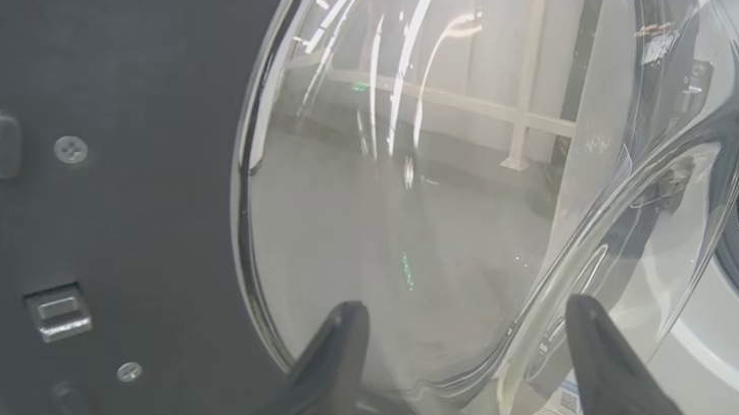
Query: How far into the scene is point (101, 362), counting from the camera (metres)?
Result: 0.159
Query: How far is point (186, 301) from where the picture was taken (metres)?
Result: 0.169
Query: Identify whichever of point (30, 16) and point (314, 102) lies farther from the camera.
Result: point (314, 102)
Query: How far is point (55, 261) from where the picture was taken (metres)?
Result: 0.146
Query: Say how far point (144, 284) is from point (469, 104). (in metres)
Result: 0.123
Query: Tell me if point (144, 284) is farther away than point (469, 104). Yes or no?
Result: No
